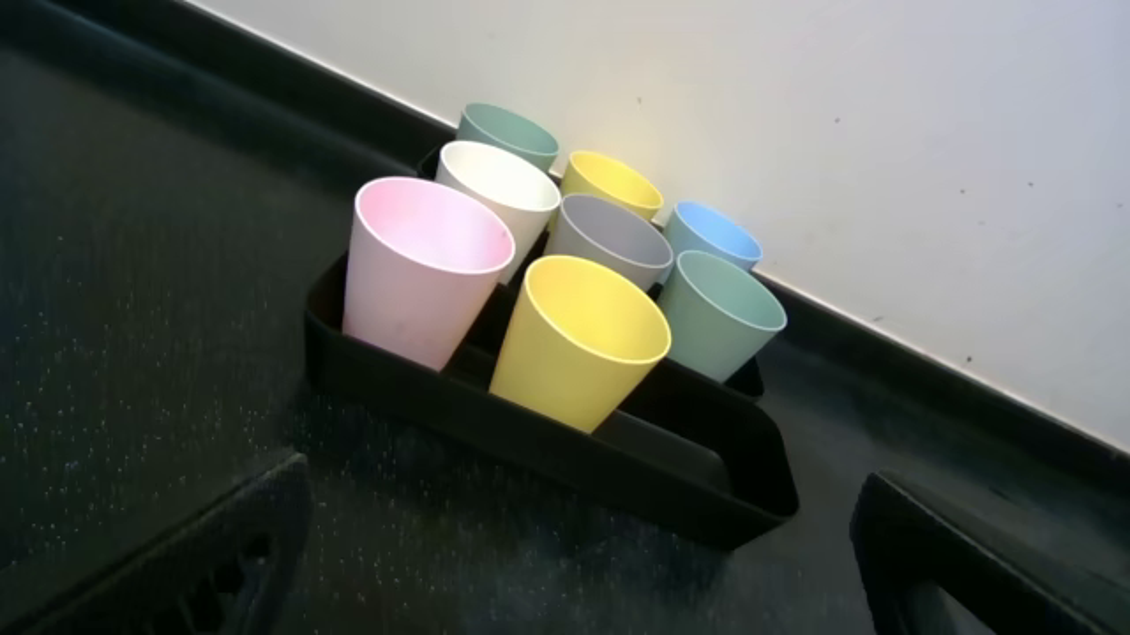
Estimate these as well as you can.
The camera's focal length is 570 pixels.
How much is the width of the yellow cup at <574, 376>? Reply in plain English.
To grasp the yellow cup at <574, 376>, the gripper must open about 7.1 cm.
